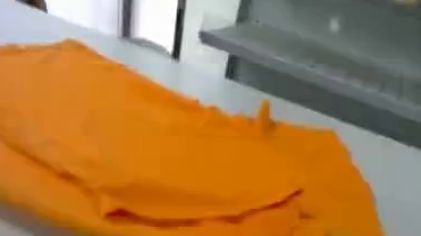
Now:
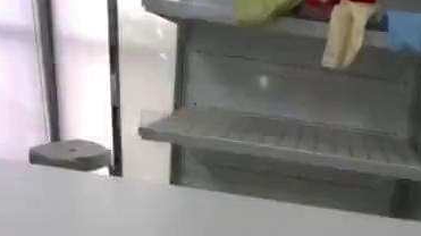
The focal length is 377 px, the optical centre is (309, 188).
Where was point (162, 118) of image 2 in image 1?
[224, 27]
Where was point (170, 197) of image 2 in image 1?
[212, 84]
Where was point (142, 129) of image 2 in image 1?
[203, 33]
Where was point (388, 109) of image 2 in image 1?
out of view
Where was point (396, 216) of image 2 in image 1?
out of view
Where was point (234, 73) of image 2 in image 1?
out of view
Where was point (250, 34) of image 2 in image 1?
out of view
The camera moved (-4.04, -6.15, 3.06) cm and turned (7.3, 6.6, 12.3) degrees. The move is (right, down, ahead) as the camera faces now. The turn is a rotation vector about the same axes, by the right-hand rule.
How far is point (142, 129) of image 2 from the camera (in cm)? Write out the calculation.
In image 1: (203, 33)
Lens distortion: small
With the camera's turn undone = (203, 33) rotated by (-7.3, -6.6, -12.3) degrees = (134, 111)
Shift in y = 111 - 129 = -18 px
Pixels from centre = 111 - 188 = -77 px
Depth = (focal length * move down - pixels from centre * move ahead) / shift = (377 * (-6.15) - (-77) * 3.06) / (-18) = (-2318.55 - (-235.62)) / (-18) = -2082.93 / (-18) = 115.7 cm
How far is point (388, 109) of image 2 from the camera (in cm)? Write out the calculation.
In image 1: out of view, so can't triangulate
Depth ≈ 143.7 cm
